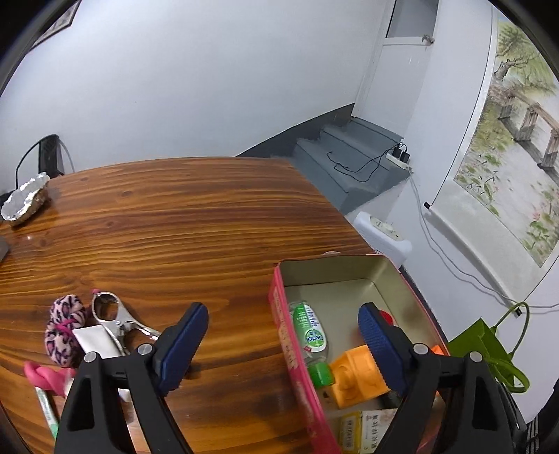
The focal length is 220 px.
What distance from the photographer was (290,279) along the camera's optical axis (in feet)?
0.90

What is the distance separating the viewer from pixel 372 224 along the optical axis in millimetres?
679

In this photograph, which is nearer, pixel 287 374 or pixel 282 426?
pixel 282 426

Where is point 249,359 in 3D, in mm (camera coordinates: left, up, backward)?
(34, -120, -203)

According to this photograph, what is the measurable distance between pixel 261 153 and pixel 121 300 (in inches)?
69.61

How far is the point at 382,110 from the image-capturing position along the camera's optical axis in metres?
1.33

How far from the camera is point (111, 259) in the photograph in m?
0.25

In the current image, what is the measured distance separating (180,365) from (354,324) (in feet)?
0.79

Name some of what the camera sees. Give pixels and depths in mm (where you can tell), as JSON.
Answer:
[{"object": "bottle", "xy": [309, 337], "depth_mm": 208}, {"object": "foil bowl", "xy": [26, 201]}, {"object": "pink twist", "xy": [49, 375]}, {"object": "white tube", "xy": [96, 341]}, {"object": "leopard scrunchie", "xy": [65, 330]}, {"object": "green-and-white stick", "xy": [45, 407]}]

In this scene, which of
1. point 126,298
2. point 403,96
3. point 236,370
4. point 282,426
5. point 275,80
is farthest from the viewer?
point 275,80

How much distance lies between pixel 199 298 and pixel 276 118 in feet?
5.68

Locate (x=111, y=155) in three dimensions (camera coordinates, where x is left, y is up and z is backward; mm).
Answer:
(1441, 760, -1261)

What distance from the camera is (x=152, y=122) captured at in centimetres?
124.7

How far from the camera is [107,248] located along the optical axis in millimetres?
258

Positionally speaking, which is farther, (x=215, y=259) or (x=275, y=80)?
(x=275, y=80)

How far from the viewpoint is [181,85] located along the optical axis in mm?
1140

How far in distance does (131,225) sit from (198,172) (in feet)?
0.81

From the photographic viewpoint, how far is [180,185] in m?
0.43
